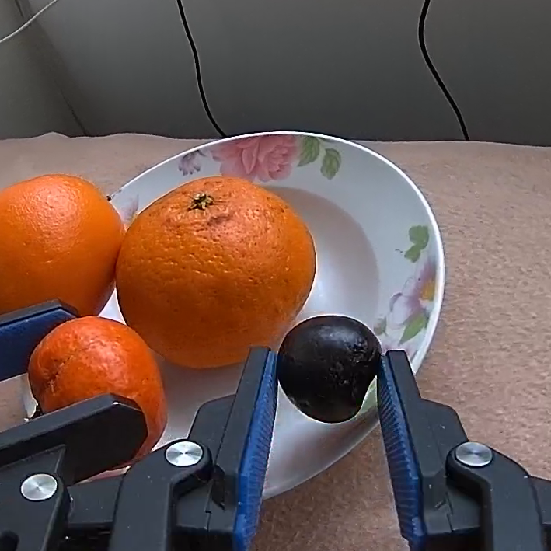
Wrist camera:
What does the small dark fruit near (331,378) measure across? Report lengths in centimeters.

2.5

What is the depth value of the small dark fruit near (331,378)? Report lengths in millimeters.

111

